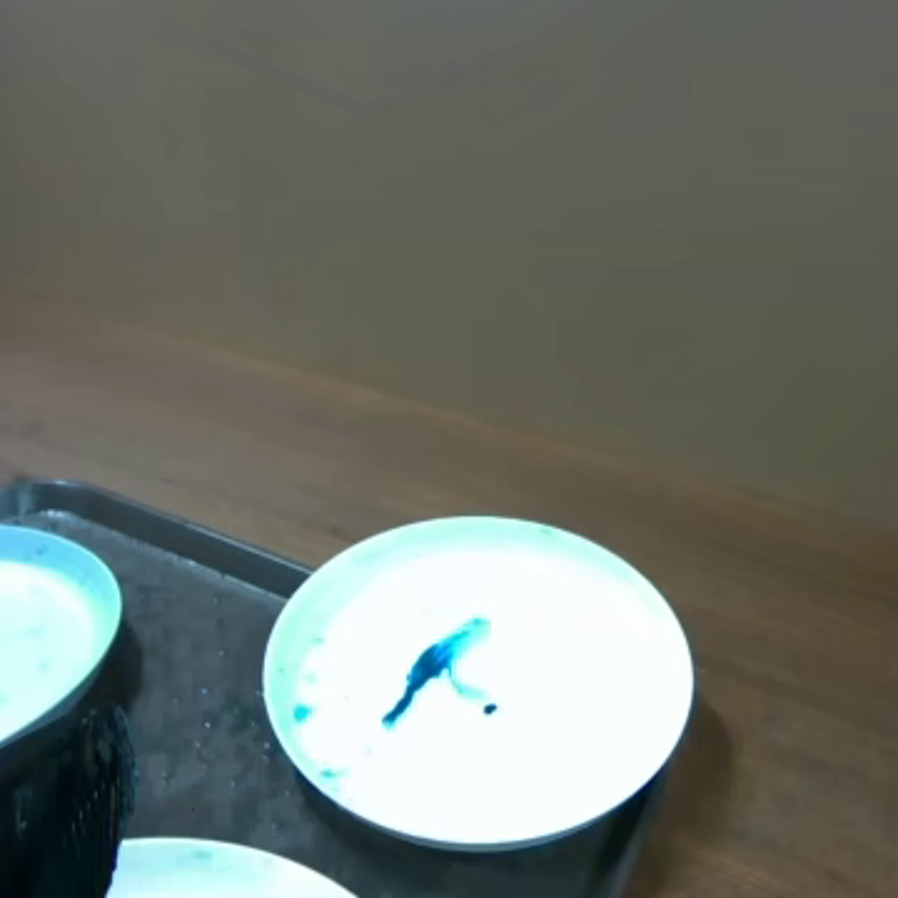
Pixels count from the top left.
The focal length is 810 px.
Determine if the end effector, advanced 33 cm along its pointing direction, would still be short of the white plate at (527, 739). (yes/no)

no

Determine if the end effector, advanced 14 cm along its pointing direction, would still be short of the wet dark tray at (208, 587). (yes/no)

yes

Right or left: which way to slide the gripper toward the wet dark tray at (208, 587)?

left

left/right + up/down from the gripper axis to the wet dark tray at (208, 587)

left 16.7 cm / down 17.1 cm

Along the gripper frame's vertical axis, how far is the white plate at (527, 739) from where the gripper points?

down 18.2 cm

